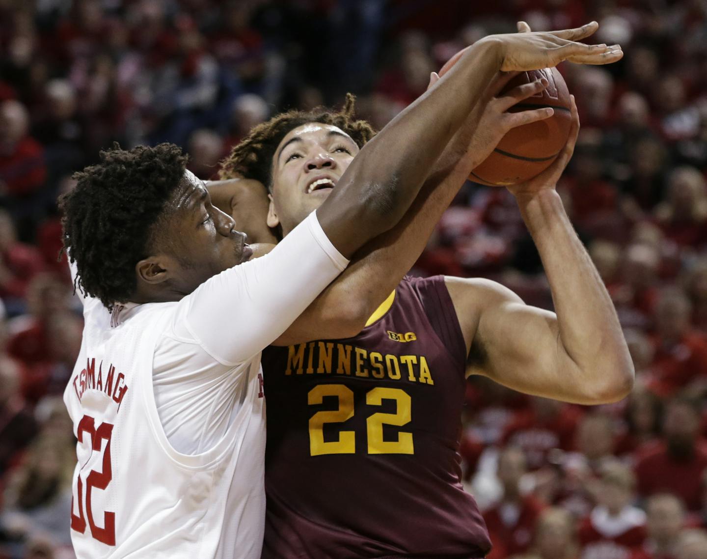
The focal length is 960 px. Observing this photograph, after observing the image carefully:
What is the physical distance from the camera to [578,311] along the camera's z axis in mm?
2896

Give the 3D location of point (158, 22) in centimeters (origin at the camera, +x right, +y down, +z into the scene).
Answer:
(-227, -298, 1113)

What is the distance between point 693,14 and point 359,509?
10912 millimetres

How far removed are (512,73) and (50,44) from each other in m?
9.21

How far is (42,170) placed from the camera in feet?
30.1

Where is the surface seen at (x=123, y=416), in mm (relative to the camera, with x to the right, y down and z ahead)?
(-599, 357, 2502)

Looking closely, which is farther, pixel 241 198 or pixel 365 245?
pixel 241 198

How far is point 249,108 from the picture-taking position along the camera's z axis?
33.2 ft

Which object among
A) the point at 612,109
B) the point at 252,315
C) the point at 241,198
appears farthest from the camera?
the point at 612,109

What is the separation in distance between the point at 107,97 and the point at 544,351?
790 cm

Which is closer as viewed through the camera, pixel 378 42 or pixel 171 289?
pixel 171 289

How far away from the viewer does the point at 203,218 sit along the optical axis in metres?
2.66

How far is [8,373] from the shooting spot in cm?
719

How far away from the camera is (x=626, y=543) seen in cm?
655

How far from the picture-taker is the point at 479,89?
251 centimetres

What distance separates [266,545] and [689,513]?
4.93 m

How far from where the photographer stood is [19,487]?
6543mm

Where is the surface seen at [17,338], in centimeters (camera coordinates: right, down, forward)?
(-280, 49, 800)

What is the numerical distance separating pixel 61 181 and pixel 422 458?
7235 millimetres

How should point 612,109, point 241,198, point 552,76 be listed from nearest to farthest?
point 552,76 → point 241,198 → point 612,109

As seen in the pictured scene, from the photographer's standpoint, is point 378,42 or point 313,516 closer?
point 313,516

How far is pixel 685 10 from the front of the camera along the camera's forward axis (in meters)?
12.2

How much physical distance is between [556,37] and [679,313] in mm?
5667
